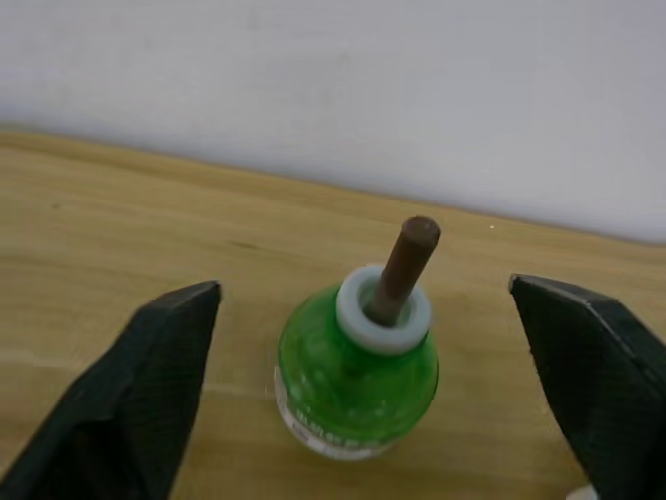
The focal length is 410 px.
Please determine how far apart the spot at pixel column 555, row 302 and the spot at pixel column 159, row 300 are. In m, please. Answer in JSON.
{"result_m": 0.081}
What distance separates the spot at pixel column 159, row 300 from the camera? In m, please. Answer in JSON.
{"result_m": 0.083}
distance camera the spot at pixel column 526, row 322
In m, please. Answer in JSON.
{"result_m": 0.096}
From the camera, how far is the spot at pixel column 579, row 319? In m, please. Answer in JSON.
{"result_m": 0.074}
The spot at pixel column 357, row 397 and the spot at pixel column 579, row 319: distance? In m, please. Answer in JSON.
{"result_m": 0.054}
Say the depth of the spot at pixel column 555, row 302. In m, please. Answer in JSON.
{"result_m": 0.083}
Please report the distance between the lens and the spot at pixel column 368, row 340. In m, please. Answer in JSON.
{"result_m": 0.092}
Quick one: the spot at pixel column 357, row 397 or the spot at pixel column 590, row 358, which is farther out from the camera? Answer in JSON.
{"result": "spot at pixel column 357, row 397"}
